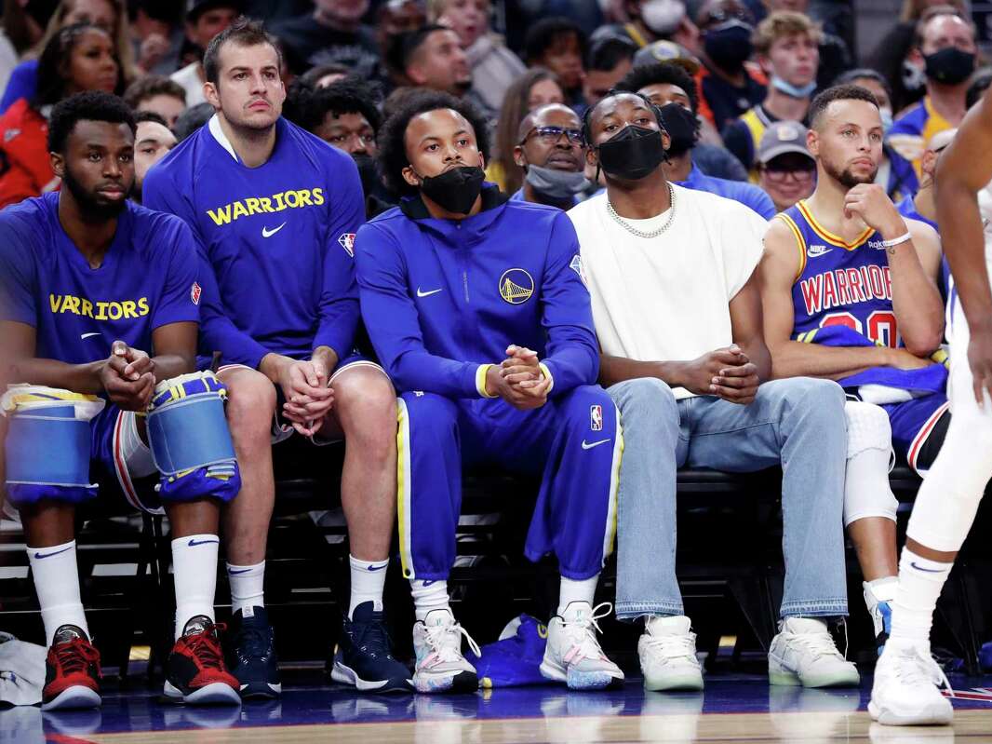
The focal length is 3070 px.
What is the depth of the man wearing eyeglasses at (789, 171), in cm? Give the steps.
Edge pixels: (784, 120), (784, 210)
Real span ≈ 38.5 cm
Apparent span = 210 − 120 = 90 px
Depth = focal length × real span ÷ apparent span = 3070 × 38.5 ÷ 90 = 1313.3 cm
